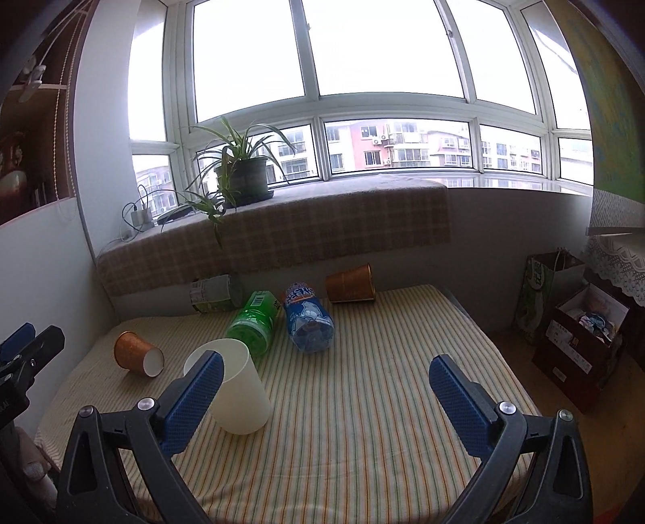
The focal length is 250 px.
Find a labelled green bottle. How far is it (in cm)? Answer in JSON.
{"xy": [252, 326], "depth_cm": 34.4}
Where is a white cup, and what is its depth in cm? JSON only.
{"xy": [240, 406], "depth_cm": 22.0}
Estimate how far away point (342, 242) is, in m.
0.519
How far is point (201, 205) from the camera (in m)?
0.444
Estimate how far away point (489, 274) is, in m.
0.576
